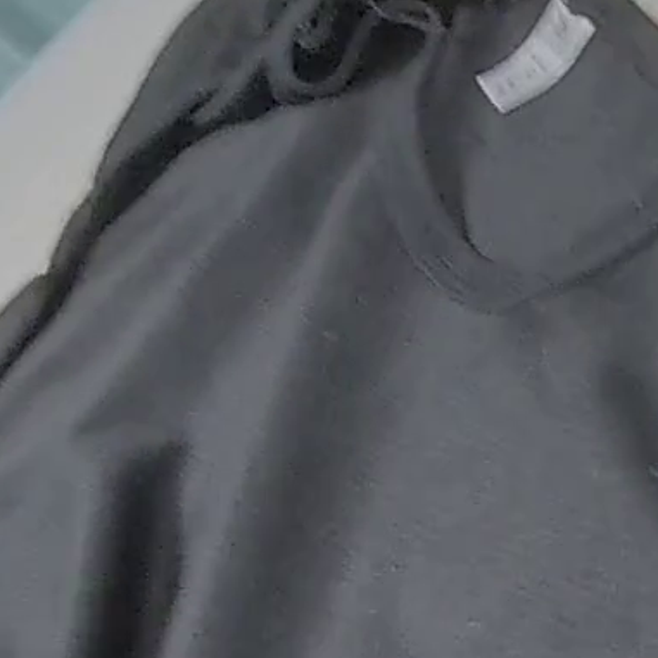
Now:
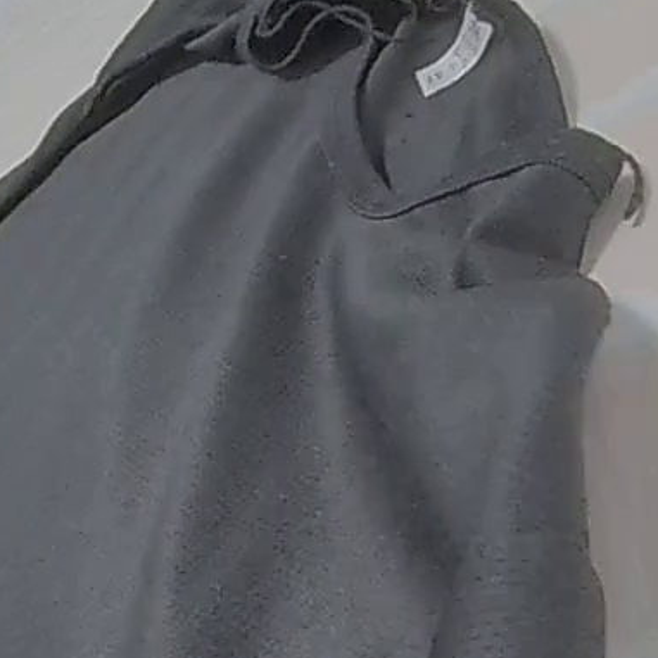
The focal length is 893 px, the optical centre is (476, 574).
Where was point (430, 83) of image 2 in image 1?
[505, 94]
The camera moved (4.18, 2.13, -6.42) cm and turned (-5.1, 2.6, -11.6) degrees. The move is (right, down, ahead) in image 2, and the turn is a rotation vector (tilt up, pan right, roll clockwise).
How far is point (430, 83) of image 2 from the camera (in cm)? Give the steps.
Match in image 1: (505, 94)
Lens distortion: too large to triangulate
Depth ≈ 24.7 cm
